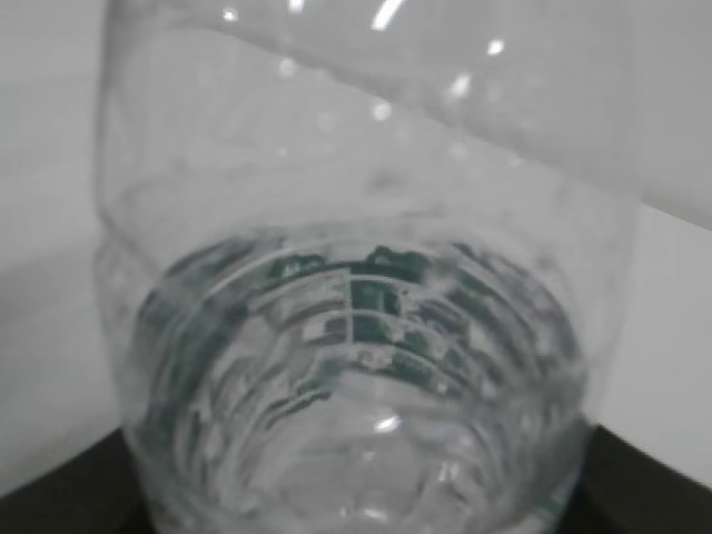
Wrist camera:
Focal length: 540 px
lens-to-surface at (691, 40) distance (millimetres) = 373
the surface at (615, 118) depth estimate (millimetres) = 419
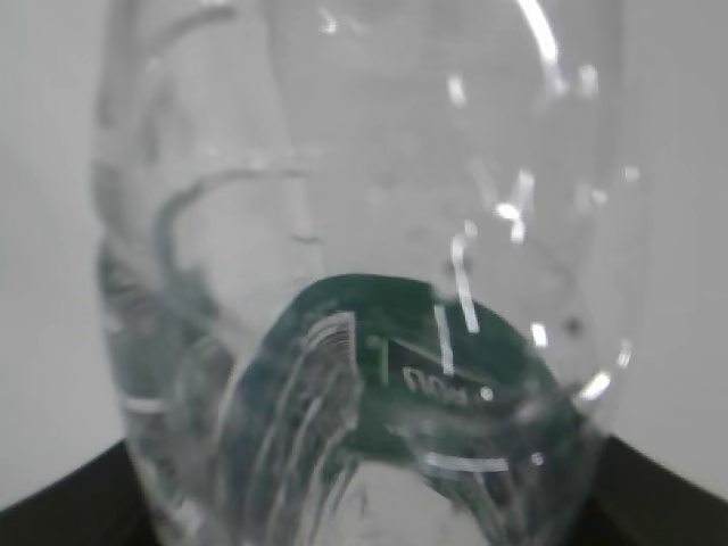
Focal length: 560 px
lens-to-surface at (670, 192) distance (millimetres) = 278
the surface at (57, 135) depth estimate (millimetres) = 312
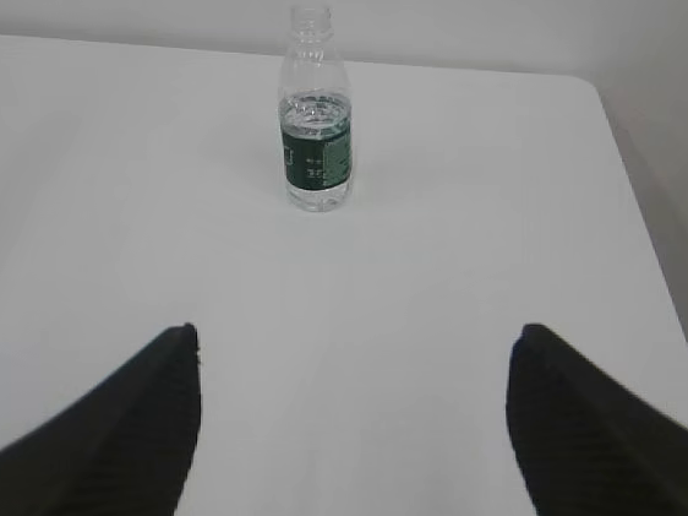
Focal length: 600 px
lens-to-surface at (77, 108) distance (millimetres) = 641
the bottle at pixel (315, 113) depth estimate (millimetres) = 469
